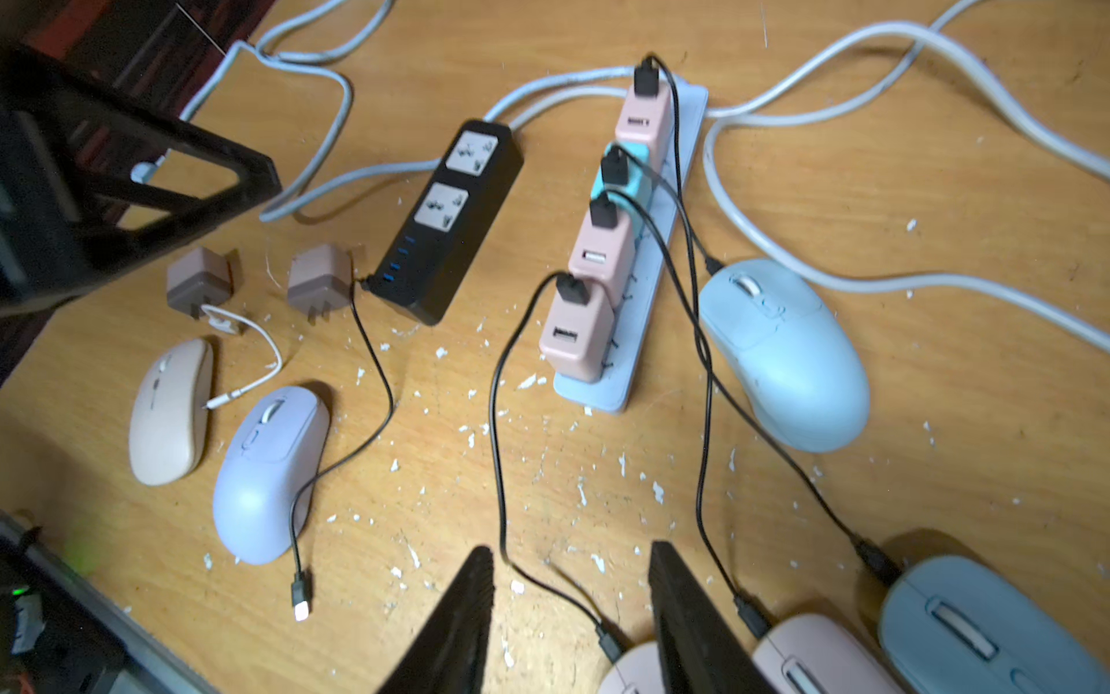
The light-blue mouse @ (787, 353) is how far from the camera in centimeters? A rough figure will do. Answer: About 20 cm from the camera.
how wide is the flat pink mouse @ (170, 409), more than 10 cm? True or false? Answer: False
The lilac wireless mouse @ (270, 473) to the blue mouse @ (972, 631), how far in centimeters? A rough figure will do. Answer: 37 cm or so.
